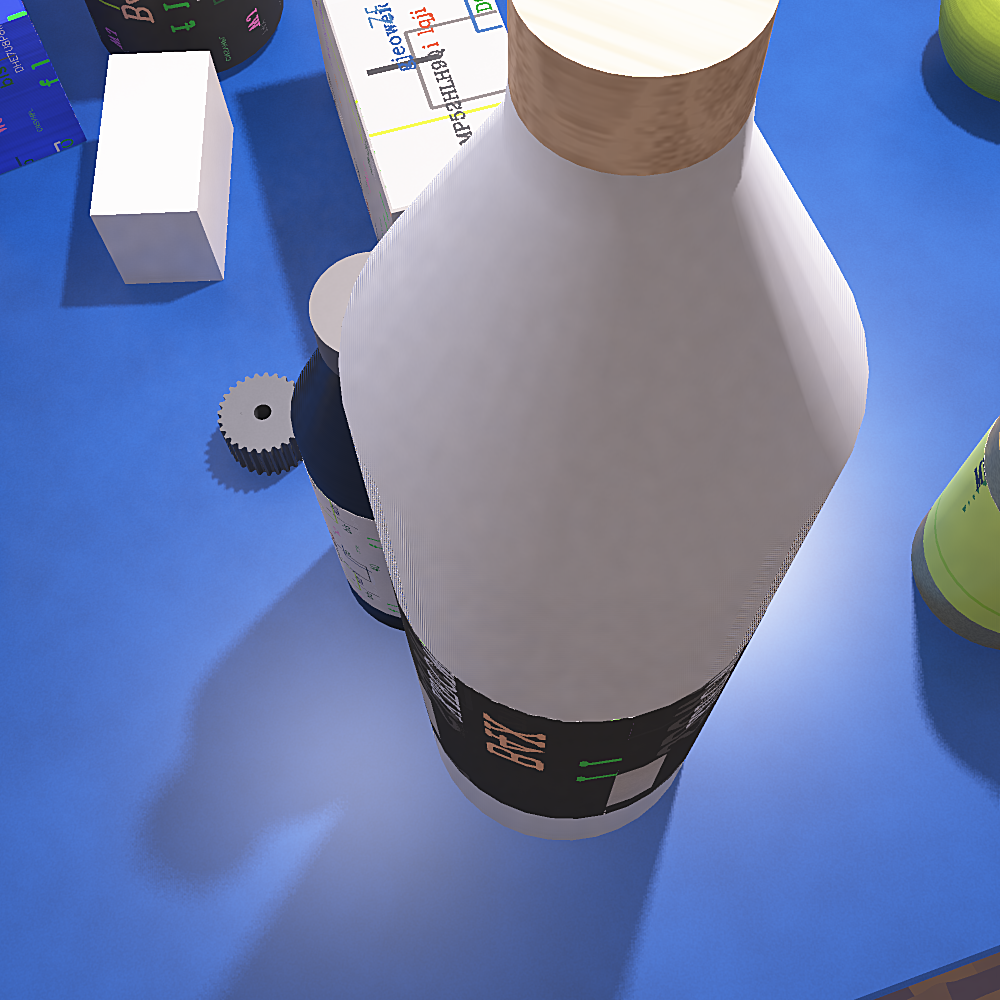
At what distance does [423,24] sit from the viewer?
1.403ft

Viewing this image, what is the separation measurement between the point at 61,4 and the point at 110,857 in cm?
37.7

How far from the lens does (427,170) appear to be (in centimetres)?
40.2

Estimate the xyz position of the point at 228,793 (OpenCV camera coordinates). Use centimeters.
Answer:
(-9.0, 9.7, 40.9)

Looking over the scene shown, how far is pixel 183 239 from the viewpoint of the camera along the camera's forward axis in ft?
1.531

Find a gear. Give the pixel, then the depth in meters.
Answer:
(260, 424), 0.443 meters

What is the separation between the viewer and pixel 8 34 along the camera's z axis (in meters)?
0.461

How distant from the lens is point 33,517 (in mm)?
451

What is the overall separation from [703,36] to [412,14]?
32.6 centimetres

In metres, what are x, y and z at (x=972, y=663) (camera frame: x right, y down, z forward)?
(0.161, 0.056, 0.422)

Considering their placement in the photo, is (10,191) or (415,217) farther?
(10,191)

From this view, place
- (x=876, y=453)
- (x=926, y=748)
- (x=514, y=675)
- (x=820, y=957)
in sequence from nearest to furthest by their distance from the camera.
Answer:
(x=514, y=675) < (x=820, y=957) < (x=926, y=748) < (x=876, y=453)

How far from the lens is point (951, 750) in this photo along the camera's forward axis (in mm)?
410

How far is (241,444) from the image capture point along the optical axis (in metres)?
0.440

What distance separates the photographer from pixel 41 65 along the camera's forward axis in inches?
18.87

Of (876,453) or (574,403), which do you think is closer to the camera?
(574,403)

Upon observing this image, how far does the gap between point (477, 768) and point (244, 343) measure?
21.5cm

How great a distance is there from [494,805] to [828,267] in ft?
0.770
